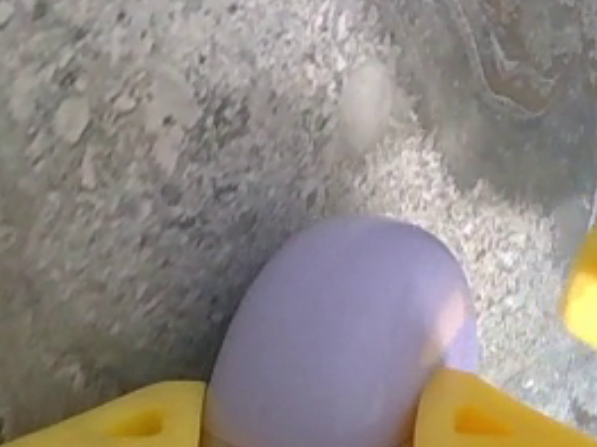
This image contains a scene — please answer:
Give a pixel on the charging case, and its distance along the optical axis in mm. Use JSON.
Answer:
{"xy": [334, 327], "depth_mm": 83}

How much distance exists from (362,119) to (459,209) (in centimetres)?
3.7

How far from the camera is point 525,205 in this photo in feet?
0.559

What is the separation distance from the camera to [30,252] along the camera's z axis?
0.268ft

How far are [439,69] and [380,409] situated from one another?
0.066 metres

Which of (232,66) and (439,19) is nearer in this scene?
(232,66)

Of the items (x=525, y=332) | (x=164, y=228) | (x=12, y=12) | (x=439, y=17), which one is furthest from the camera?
(x=525, y=332)

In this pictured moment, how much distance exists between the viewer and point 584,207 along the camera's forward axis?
19.7 cm

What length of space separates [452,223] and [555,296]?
0.056m

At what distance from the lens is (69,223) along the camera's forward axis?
85 mm

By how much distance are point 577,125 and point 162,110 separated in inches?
4.61

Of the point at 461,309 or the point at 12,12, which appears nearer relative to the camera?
the point at 12,12

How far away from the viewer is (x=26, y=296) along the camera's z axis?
83mm

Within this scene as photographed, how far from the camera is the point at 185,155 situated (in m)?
0.094

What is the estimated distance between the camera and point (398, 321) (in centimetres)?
8.7

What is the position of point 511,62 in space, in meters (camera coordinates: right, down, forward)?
(0.037, -0.028, 0.152)

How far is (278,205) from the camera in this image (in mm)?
109

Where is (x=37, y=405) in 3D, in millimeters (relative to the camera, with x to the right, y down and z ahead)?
(-25, 17, 87)
